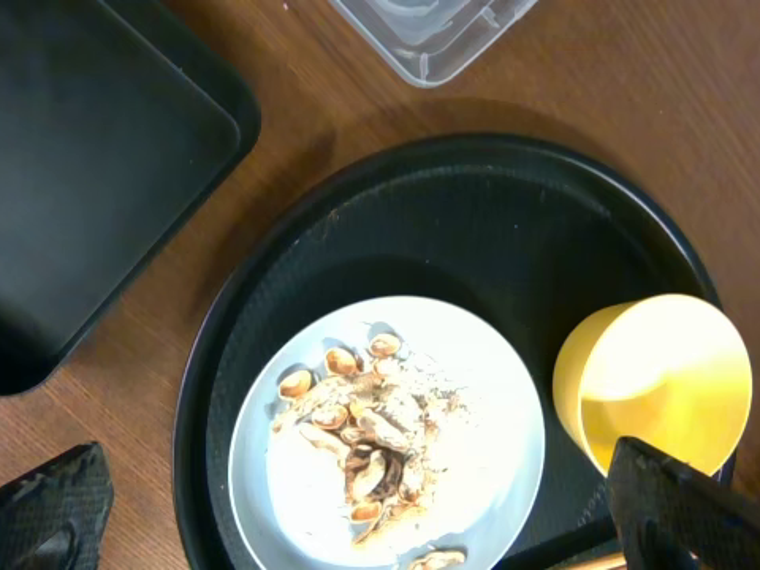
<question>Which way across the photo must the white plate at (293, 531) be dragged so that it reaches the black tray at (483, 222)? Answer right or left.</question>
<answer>right</answer>
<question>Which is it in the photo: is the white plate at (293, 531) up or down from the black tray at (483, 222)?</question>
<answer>down</answer>
